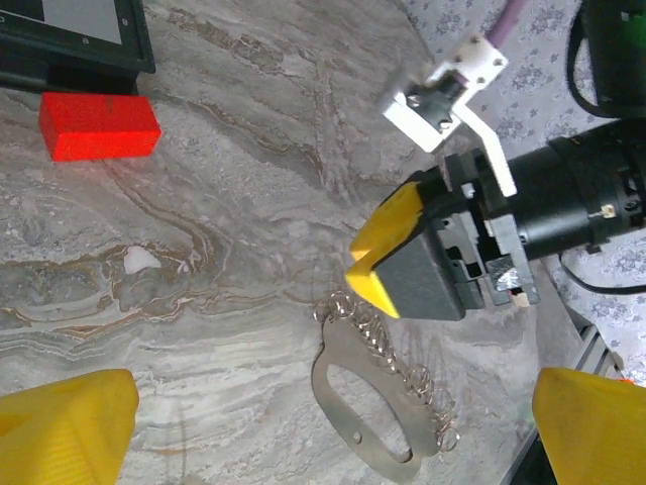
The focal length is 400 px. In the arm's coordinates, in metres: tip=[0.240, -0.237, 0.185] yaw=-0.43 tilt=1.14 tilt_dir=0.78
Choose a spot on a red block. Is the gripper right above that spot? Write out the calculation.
Red block: pixel (100, 127)
Where the gripper would land: (139, 446)
Gap right in the picture: about -0.073 m
Gap up in the picture: about 0.164 m
Picture right, in the arm's axes = (cos(yaw), sin(yaw)) = (cos(-0.43), sin(-0.43)) = (0.909, -0.417)
Picture up, in the arm's axes = (-sin(yaw), cos(yaw)) = (0.417, 0.909)
Move = gap right * picture right + gap up * picture up = -0.073 * (0.909, -0.417) + 0.164 * (0.417, 0.909) = (0.002, 0.180) m
Target = tip + move = (0.240, -0.237) + (0.002, 0.180) = (0.242, -0.057) m
Length of the move = sqrt(0.002^2 + 0.180^2) = 0.180 m
Lined up (within 0.02 m)? 0.180 >= 0.02, so no
